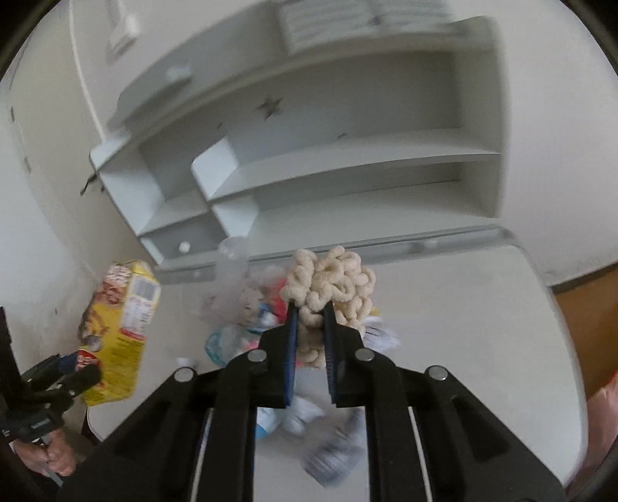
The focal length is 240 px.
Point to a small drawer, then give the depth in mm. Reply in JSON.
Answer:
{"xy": [185, 239], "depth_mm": 466}

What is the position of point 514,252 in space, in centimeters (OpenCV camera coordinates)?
(31.2, 0.0, 26.2)

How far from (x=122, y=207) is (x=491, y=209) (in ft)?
2.49

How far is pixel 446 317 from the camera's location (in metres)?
0.24

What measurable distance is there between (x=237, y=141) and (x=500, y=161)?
1.612 feet

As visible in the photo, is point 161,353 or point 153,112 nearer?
point 161,353

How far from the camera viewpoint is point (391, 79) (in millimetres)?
325

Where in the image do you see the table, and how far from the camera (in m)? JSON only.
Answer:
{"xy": [463, 309], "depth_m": 0.239}

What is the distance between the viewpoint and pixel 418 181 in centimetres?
45.4

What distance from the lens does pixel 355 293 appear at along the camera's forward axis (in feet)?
0.46

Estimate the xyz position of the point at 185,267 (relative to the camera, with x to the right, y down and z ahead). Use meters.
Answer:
(-0.276, 0.033, 0.468)

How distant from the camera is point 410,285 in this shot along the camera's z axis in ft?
0.95

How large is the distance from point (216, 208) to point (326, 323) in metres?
0.35

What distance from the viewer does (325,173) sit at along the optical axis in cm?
32.4

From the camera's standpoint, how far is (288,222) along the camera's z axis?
483mm

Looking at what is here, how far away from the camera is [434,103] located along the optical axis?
1.105 ft

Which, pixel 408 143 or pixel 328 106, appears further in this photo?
pixel 328 106

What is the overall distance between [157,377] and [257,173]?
0.39 metres

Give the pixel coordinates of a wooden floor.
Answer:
(579, 317)
